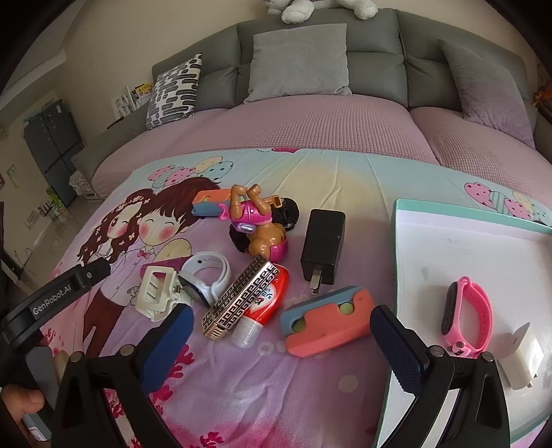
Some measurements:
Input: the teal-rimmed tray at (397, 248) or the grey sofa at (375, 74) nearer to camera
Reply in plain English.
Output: Between the teal-rimmed tray at (397, 248) and the grey sofa at (375, 74), the one that comes first in depth is the teal-rimmed tray.
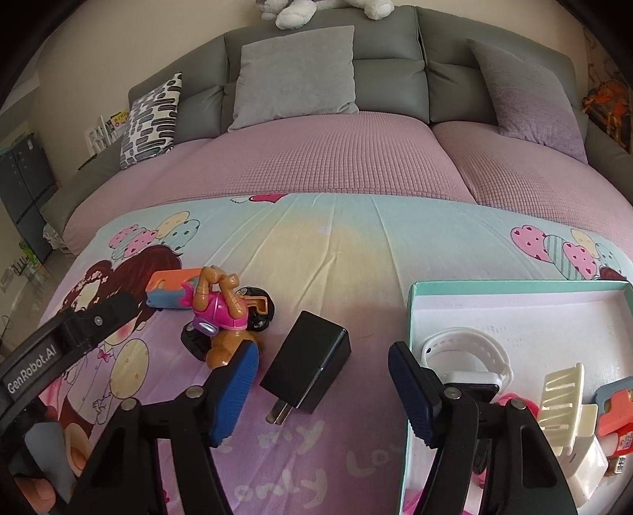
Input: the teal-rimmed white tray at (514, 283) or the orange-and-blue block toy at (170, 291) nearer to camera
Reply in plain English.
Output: Between the teal-rimmed white tray at (514, 283) and the orange-and-blue block toy at (170, 291), the one that comes first in depth is the teal-rimmed white tray.
